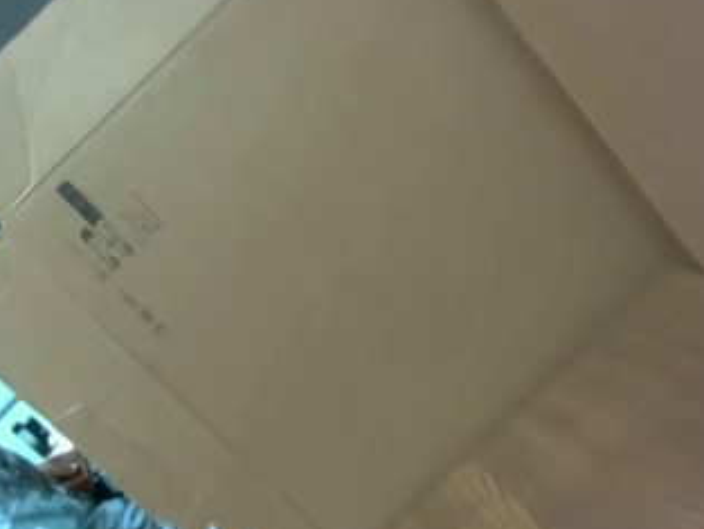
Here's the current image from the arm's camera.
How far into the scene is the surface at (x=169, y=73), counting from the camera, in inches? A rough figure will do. 35 inches
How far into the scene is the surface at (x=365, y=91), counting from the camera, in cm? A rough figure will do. 95 centimetres
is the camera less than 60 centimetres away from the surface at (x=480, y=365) no
